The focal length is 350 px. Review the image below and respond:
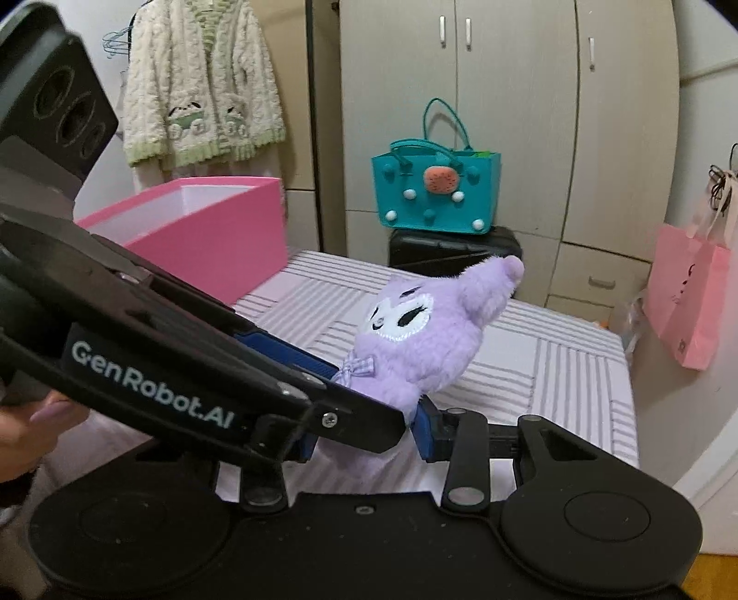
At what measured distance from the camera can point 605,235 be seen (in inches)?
31.85

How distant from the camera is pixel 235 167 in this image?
1.067m

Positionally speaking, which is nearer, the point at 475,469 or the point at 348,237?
the point at 475,469

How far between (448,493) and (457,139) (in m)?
0.966

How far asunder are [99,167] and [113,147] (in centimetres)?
10.6

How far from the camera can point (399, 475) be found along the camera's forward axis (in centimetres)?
18.2

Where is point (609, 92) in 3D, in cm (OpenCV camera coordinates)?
(65.6, -60.9, 58.6)

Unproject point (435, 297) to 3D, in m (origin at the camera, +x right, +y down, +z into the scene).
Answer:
(0.031, -0.010, 0.146)

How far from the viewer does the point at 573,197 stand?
0.795 m

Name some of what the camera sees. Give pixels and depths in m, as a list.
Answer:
- pink box [208, 240]: 0.278 m

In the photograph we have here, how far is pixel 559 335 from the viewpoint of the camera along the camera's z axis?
288 mm

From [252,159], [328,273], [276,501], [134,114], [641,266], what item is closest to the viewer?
[276,501]

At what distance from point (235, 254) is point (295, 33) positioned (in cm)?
106.8

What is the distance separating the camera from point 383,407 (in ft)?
0.357

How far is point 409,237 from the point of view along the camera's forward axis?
0.833 metres

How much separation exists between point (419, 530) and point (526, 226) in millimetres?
1012

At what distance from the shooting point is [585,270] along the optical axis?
35.03 inches

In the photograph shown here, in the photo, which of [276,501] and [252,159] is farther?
[252,159]
